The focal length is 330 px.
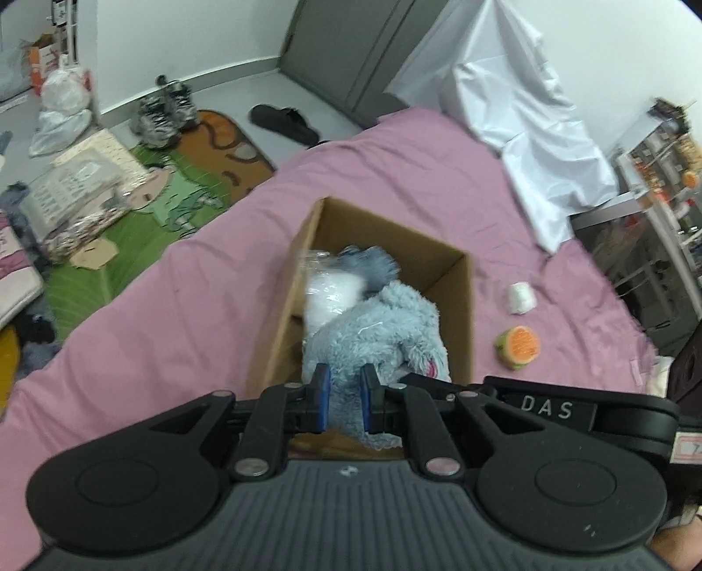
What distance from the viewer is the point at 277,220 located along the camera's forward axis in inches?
13.37

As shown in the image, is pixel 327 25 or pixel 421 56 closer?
pixel 421 56

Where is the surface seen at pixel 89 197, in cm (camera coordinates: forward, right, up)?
(63.4, -68.3, 25.3)

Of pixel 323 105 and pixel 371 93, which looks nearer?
pixel 371 93

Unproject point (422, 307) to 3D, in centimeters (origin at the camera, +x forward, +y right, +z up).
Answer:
(18.0, 4.2, -0.7)

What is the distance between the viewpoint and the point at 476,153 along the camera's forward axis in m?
0.585

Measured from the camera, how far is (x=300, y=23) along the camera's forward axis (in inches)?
42.98

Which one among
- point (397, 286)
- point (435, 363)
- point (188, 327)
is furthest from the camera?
point (188, 327)

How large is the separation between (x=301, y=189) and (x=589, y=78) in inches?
40.17

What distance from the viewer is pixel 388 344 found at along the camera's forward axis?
0.160 metres

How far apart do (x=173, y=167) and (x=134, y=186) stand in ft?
0.475

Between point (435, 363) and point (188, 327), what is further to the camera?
point (188, 327)

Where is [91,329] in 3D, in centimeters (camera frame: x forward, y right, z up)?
(22.6, -23.2, -3.2)

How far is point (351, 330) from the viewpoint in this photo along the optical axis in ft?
0.528

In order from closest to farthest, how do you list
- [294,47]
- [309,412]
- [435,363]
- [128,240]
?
[309,412]
[435,363]
[128,240]
[294,47]

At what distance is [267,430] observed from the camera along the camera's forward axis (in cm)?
7.3

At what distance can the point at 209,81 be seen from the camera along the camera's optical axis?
3.449 feet

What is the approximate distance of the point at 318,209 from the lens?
0.262 metres

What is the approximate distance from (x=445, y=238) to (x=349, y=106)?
1129mm

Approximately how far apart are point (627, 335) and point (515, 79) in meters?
0.700

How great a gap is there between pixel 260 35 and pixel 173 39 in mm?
439

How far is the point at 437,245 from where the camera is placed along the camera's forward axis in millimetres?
295

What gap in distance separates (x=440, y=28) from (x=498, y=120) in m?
0.270
